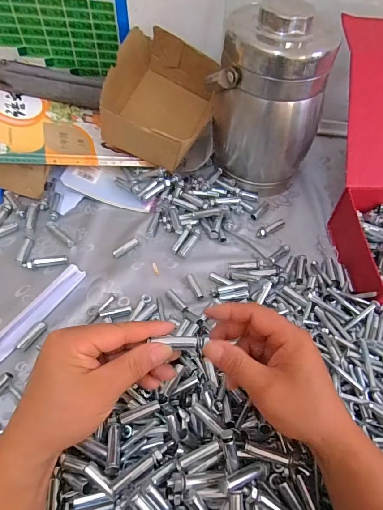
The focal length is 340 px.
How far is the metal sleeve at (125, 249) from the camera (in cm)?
49.2
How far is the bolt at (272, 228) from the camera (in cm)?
52.6
